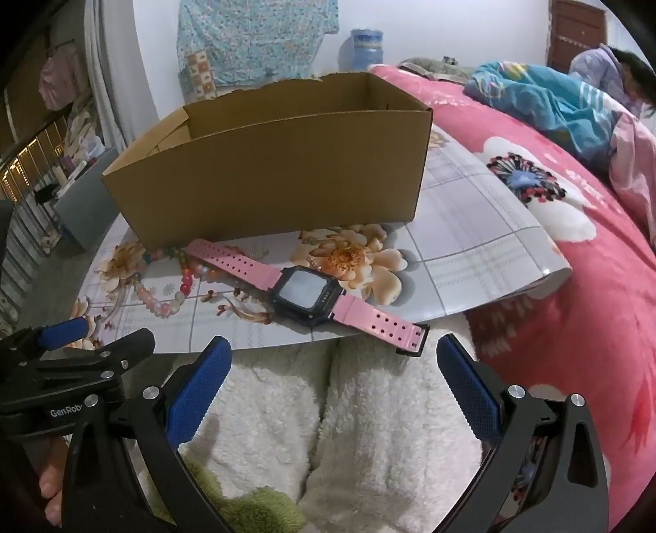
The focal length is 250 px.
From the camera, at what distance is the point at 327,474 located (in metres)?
0.154

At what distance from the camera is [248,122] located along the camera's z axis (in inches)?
12.77

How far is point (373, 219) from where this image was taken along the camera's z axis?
0.764ft

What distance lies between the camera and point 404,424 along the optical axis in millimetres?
143

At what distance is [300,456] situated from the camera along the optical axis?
180 mm

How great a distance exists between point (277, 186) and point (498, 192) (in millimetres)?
238

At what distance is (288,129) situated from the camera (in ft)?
0.501

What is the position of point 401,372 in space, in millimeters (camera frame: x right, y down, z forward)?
(47, 72, 163)

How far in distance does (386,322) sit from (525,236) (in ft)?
0.534

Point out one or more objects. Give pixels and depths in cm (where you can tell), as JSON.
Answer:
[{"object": "white fluffy blanket", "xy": [328, 430], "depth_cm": 17.9}, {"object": "bracelet", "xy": [172, 287]}, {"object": "watch", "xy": [304, 293], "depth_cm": 17.6}, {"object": "pink flowered bedspread", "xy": [594, 320]}, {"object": "floral board", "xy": [472, 253], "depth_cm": 20.0}]

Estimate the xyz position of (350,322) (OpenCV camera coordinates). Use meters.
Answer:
(0.010, 0.035, 0.167)

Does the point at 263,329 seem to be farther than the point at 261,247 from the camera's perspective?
No

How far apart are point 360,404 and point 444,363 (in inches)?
3.76

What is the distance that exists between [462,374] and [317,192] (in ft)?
0.563

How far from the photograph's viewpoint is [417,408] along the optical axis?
14.6 centimetres

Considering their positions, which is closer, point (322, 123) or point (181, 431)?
point (181, 431)

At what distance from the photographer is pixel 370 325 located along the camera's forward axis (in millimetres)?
167

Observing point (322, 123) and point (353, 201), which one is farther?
point (353, 201)
